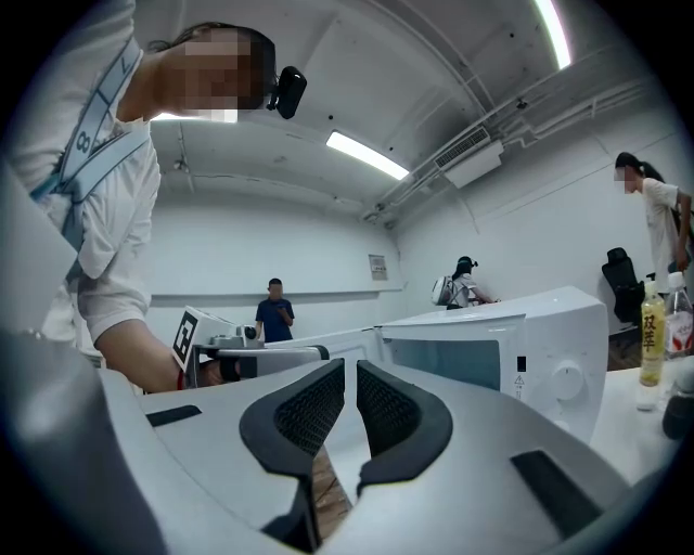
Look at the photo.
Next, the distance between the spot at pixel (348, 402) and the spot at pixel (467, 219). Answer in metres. Somewhere around 3.197 m.
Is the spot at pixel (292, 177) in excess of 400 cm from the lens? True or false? false
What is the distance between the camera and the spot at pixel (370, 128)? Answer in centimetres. Looks like 179.2 cm.
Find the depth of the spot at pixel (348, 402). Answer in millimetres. Maybe 343 mm.
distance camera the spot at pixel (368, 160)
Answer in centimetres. Roughly 175.4 cm from the viewpoint.
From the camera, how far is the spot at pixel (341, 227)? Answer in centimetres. The spot at pixel (341, 227) sits about 308.3 cm away.
